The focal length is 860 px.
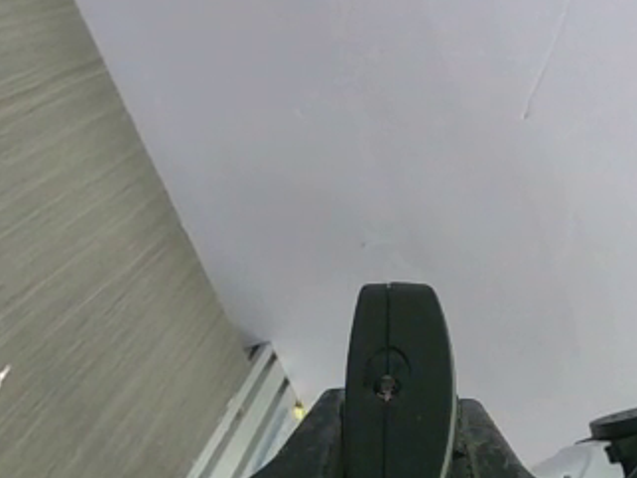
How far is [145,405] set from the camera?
63.9cm

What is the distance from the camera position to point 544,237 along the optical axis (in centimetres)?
74.3

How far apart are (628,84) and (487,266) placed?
0.197m

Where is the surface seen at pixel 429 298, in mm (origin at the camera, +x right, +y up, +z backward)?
(15, -8, -111)

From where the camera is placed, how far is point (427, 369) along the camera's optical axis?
104 millimetres

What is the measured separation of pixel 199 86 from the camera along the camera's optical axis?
75.0 cm

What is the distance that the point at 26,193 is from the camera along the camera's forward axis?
593mm

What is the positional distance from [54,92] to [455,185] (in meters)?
0.327

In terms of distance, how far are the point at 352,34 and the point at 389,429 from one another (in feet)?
2.109

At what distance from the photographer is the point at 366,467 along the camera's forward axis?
3.80 inches

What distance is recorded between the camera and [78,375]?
583 millimetres

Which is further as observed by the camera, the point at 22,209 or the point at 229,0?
the point at 229,0

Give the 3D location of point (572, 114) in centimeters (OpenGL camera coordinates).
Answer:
(21.2, 10.3, -70.2)

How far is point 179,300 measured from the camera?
0.729 metres

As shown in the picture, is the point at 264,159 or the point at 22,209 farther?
the point at 264,159

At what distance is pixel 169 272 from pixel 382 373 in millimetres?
638

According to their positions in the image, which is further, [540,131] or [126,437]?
[540,131]

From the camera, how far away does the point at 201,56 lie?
2.431ft

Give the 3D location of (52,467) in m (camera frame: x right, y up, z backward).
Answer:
(-0.161, -0.140, -0.533)

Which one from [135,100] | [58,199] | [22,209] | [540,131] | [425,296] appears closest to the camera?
[425,296]

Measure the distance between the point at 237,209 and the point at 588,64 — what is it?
0.328 meters

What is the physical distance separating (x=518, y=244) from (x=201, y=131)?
0.294m

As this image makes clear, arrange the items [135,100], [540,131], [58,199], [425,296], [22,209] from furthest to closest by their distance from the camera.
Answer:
[135,100] → [540,131] → [58,199] → [22,209] → [425,296]
